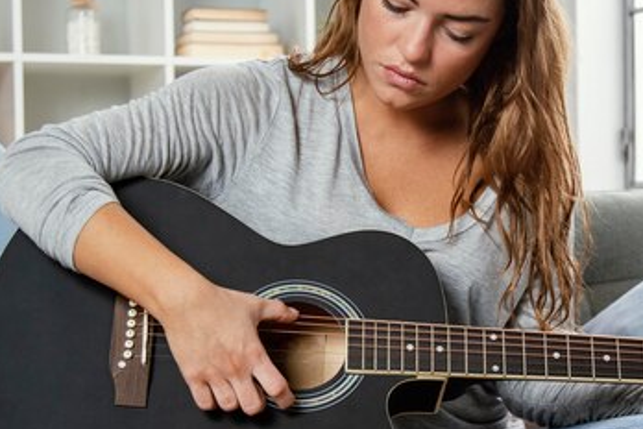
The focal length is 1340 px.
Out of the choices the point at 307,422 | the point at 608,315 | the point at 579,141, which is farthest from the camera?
the point at 579,141

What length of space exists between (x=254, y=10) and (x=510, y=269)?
252 centimetres

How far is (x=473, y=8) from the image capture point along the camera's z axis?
5.16 feet

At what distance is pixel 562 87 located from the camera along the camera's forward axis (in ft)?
5.77

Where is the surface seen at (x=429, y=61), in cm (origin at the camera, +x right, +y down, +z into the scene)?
(13, -18, 159)

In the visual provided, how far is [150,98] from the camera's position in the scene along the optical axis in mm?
1633

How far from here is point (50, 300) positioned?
1.48 meters

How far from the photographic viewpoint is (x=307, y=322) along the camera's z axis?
147 cm

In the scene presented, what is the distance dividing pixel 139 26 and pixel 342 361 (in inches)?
113

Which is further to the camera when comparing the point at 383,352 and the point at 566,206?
the point at 566,206

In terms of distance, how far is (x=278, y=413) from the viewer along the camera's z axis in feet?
4.66

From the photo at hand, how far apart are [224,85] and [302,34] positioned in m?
2.42

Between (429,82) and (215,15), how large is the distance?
2454 millimetres

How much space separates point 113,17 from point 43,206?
2.88m

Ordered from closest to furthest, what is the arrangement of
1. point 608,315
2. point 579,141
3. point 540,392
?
point 540,392 < point 608,315 < point 579,141

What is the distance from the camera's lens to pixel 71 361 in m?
1.45

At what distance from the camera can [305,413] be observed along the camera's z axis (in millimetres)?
1424

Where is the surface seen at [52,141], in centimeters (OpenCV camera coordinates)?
(-31, -8, 155)

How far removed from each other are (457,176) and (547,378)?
1.13 feet

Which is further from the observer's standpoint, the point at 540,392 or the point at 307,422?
the point at 540,392

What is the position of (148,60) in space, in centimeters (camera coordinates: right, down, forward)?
(-50, -44, 389)

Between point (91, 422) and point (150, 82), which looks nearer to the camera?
point (91, 422)

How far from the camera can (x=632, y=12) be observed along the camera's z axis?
407 centimetres
